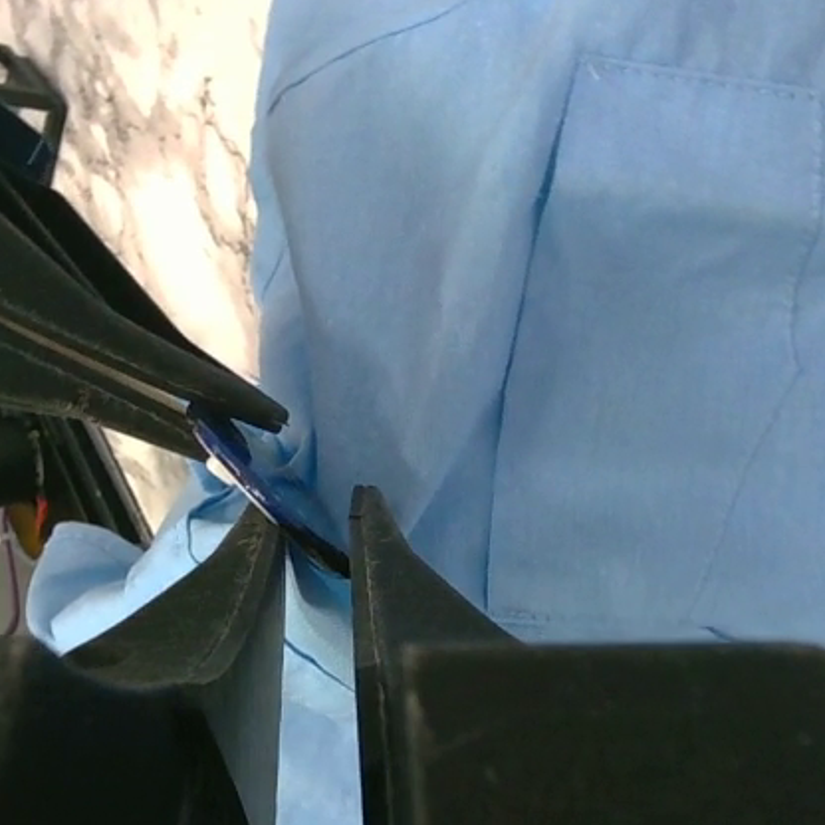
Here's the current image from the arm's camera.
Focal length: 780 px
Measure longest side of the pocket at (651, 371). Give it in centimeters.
13.7
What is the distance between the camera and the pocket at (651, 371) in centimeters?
19.5
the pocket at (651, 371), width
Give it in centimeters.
6.7
